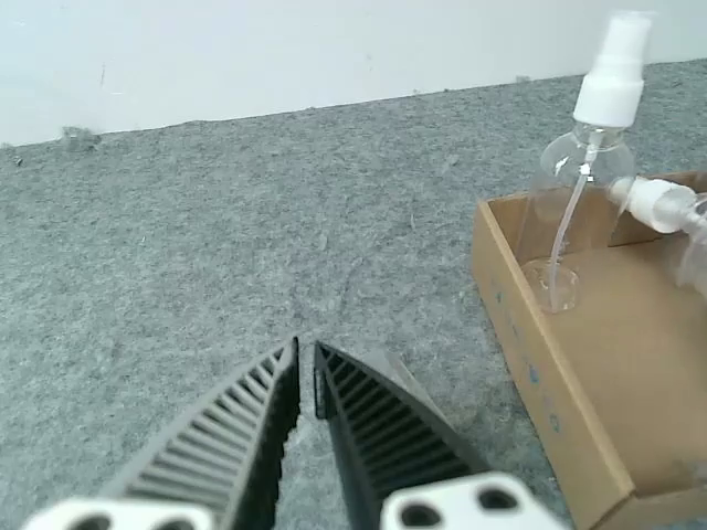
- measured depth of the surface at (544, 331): 23.7 cm
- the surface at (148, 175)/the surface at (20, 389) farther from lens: the surface at (148, 175)
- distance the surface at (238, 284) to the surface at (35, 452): 16.2 cm
